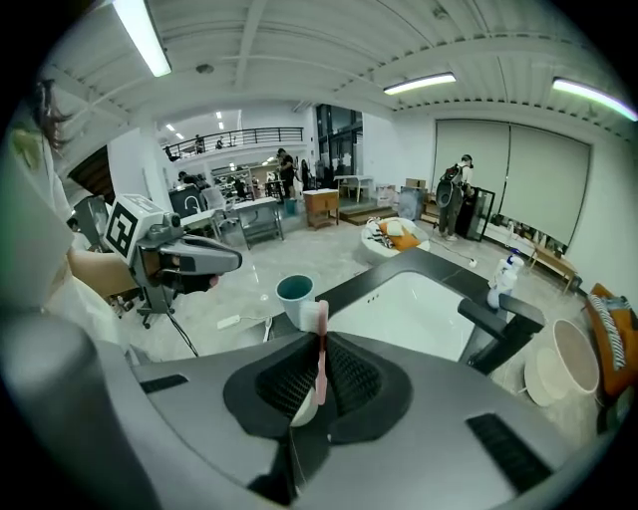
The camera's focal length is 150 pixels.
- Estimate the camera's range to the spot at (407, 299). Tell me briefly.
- The camera sees the spot at (407, 299) at a depth of 1.7 feet.
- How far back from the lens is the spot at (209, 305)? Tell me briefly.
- From where the picture was taken, the spot at (209, 305) is about 4.7 feet away.
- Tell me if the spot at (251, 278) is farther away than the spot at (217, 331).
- Yes
